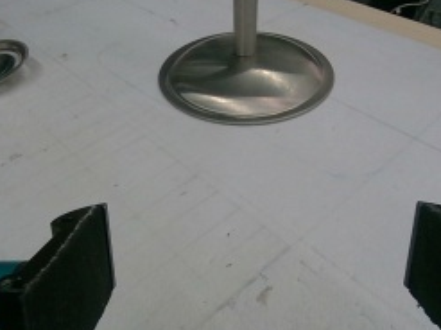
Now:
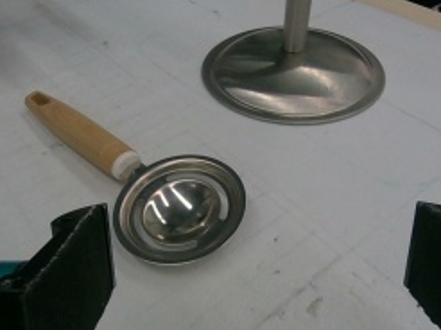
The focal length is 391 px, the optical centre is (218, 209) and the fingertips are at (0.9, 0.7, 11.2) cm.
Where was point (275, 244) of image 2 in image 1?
[227, 239]
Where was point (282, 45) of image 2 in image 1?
[233, 50]
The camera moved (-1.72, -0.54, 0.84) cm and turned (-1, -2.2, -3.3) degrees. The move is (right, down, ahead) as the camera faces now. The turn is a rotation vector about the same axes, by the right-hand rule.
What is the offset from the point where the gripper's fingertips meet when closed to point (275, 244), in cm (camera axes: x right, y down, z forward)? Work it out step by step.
Match in image 1: (227, 239)
Lens distortion: small
Without the rotation = (227, 239) rotated by (1, 2.2, 3.3) degrees = (240, 233)
Disparity in x = 240 - 275 = -35 px
Pixels from centre = 240 - 218 = 22 px
Depth = (focal length * move right - pixels from centre * move ahead) / disparity = (391 * (-1.72) - 22 * 0.84) / (-35) = (-672.52 - 18.48) / (-35) = -691 / (-35) = 19.7 cm
Right of the camera = (x - centre x) * depth / focal length = (275 - 218) * 19.7 / 391 = 2.9 cm
Down from the camera = (y - centre y) * depth / focal length = (244 - 209) * 19.7 / 391 = 1.8 cm
From the fingertips = (right, down, depth) - fingertips = (2.9, 1.8, 19.7) - (0.9, 0.7, 11.2) = (2.0, 1.1, 8.5) cm
Would closing now pinch that exact spot? no
